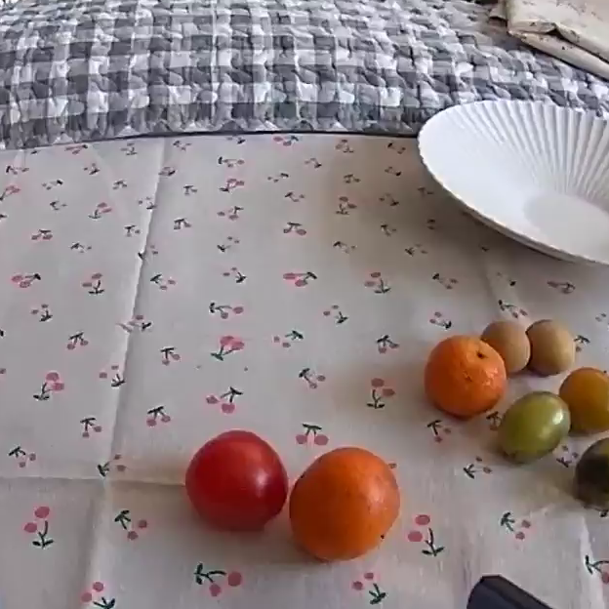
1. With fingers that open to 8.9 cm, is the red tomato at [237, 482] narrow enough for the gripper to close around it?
Yes
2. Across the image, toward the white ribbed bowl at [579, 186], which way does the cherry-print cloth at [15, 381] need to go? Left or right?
Right
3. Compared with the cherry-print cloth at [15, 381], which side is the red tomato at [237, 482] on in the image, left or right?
Right
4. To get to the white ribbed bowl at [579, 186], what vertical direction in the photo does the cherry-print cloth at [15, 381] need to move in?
Up
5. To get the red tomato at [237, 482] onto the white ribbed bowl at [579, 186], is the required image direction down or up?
Up
